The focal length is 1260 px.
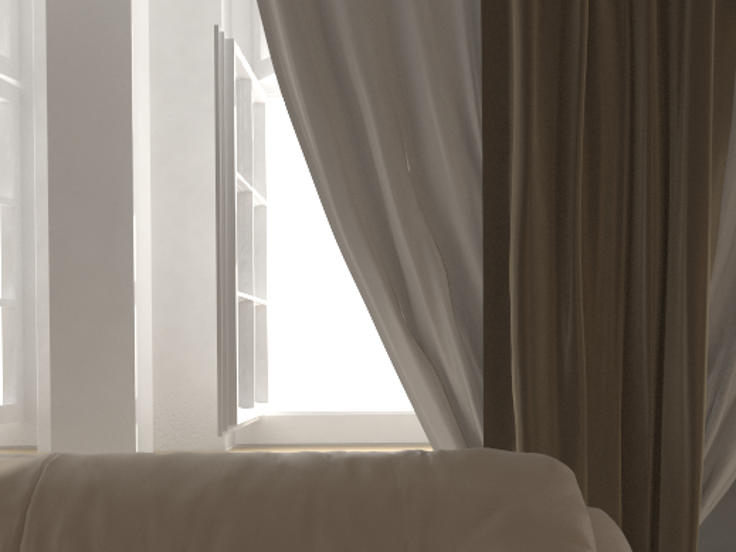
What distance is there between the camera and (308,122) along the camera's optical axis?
2.71m

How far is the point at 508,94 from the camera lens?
8.68 ft

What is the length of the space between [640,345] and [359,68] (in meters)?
0.83

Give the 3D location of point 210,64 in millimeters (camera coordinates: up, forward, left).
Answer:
(561, 3467, 416)

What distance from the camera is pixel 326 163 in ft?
8.88

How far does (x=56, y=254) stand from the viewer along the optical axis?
3082 mm

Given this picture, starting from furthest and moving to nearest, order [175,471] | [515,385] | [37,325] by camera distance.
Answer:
1. [37,325]
2. [515,385]
3. [175,471]

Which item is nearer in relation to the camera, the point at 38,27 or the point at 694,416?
the point at 694,416

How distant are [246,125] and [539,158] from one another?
0.91 metres

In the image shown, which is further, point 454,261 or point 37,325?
point 37,325

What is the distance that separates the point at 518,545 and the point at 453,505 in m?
0.13

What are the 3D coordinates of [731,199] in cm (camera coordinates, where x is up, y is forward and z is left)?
(17, 266, -78)

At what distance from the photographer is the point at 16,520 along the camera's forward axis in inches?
77.6

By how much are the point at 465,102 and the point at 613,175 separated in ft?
1.15

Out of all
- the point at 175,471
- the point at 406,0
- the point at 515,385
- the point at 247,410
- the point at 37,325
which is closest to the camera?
the point at 175,471

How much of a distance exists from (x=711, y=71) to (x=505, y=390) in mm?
787

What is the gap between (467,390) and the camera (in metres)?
2.65

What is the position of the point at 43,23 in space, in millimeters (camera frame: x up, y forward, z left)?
(664, 3488, 856)

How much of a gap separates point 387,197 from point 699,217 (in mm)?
653

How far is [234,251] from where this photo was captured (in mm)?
2873

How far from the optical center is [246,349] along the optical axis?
3.18 metres

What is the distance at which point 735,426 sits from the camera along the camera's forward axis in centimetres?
265
